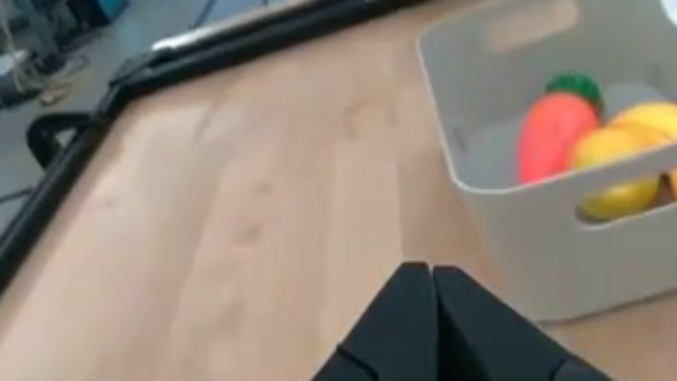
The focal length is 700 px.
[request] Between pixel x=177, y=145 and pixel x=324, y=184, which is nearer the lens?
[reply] Of pixel x=324, y=184 and pixel x=177, y=145, the lower depth value goes to pixel x=324, y=184.
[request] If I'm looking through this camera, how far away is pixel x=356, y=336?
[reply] The depth at pixel x=356, y=336 is 8.0 centimetres.
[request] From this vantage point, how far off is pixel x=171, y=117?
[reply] In this image, the depth of pixel x=171, y=117 is roughly 66.7 centimetres.
